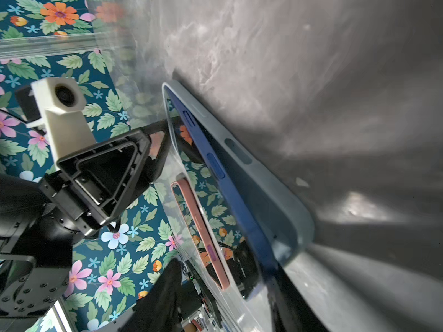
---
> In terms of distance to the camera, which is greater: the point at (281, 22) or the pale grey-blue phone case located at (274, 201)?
the pale grey-blue phone case located at (274, 201)
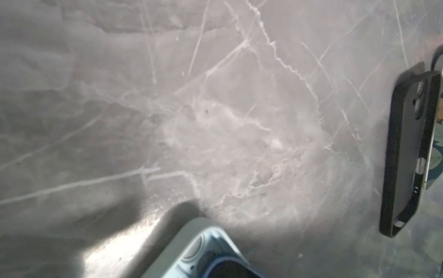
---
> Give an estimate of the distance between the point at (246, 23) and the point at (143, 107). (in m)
about 0.07m
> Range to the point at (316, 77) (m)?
about 0.18m
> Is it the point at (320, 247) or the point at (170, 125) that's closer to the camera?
the point at (170, 125)
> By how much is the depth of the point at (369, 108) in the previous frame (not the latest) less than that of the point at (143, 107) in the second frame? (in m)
0.05m
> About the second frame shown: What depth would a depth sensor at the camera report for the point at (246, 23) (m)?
about 0.13m
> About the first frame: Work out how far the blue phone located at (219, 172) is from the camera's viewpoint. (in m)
about 0.09m
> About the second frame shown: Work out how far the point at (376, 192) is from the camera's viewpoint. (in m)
about 0.29m
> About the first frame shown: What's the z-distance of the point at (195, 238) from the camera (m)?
about 0.29m
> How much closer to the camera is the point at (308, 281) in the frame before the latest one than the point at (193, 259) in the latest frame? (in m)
0.02m
